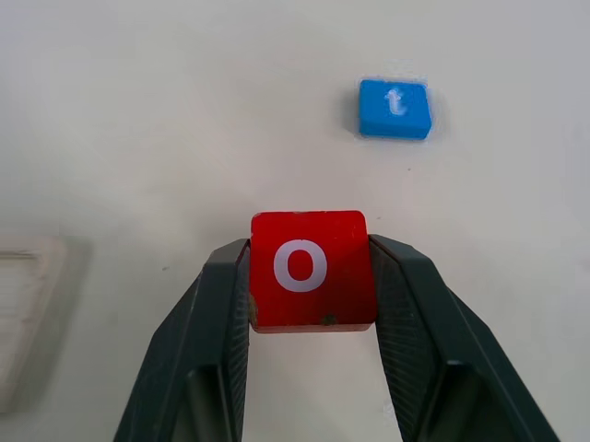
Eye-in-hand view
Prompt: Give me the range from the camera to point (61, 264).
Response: around 5.5 inches

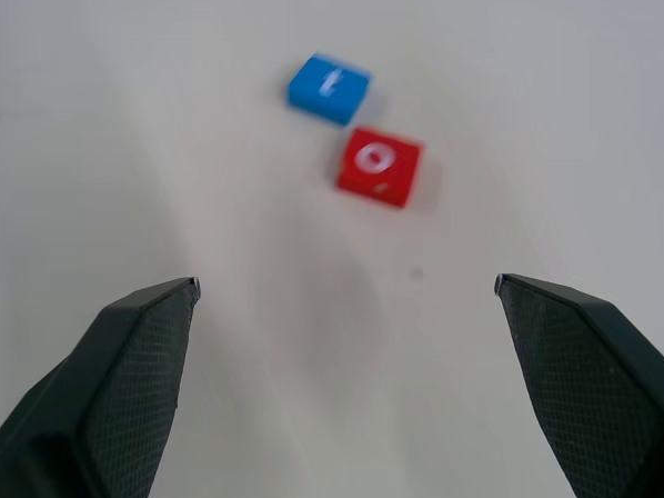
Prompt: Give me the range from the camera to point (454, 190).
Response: around 7.9 inches

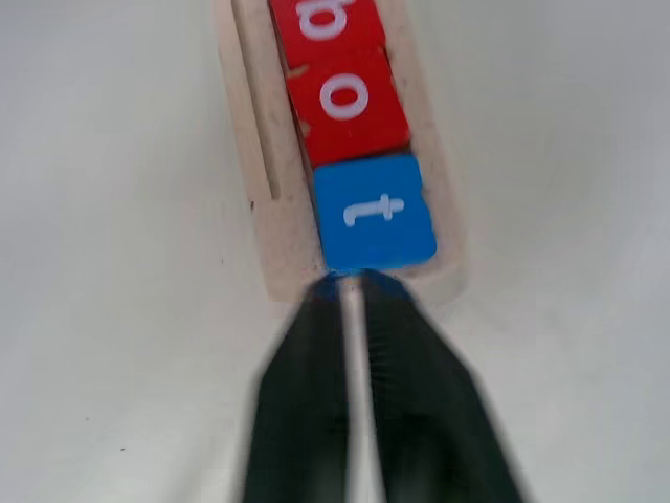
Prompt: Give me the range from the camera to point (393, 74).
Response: around 5.1 inches

